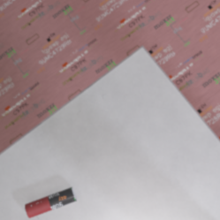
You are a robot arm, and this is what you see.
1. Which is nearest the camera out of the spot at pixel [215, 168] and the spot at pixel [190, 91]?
spot at pixel [215, 168]
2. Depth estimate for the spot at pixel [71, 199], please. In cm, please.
40.8
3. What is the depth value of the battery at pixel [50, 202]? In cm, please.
40.7
